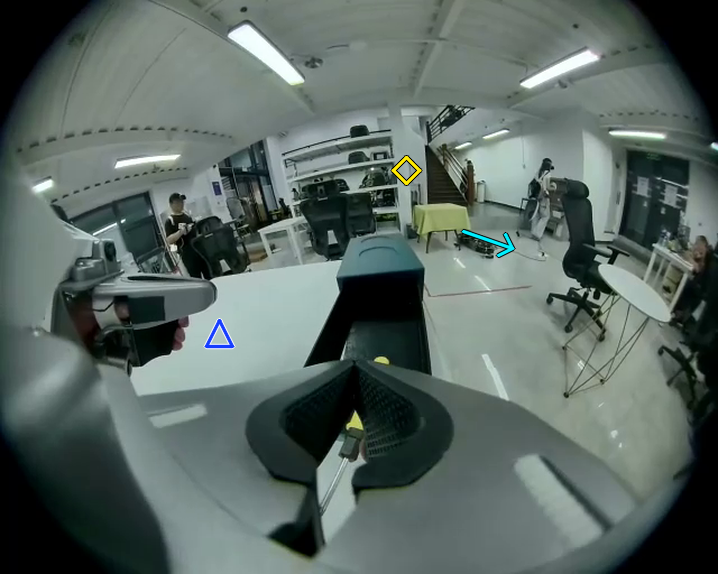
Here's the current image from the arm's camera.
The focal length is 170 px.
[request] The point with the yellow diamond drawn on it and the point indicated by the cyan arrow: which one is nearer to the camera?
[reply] The point indicated by the cyan arrow
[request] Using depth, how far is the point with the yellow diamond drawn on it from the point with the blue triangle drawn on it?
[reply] 3.41 metres
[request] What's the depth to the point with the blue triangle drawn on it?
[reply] 0.32 metres
